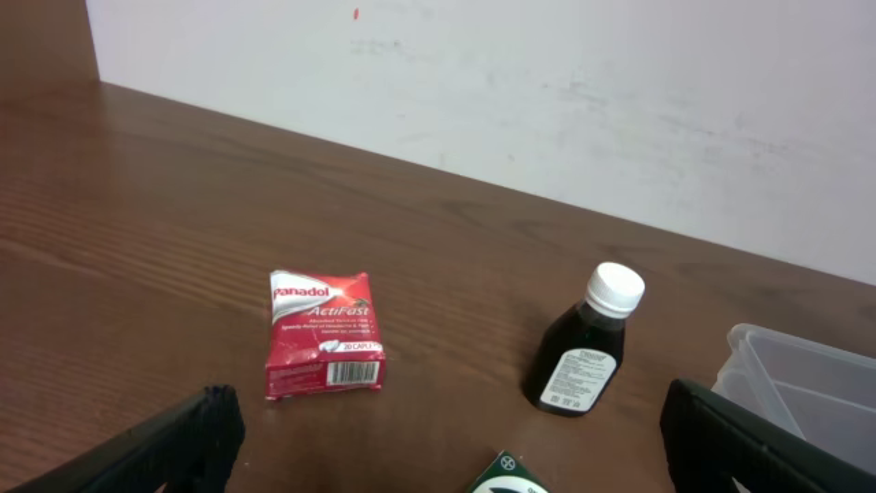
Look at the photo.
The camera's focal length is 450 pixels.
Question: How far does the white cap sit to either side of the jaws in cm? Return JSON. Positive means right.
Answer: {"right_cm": 10.1}

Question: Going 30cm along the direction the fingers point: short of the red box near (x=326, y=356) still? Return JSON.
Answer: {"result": false}

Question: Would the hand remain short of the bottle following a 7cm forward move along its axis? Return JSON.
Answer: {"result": true}

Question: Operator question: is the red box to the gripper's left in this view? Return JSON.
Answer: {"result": true}

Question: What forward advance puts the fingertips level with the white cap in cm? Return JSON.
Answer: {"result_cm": 14.8}

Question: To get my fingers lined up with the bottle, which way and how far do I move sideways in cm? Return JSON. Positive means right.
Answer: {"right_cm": 8.6}

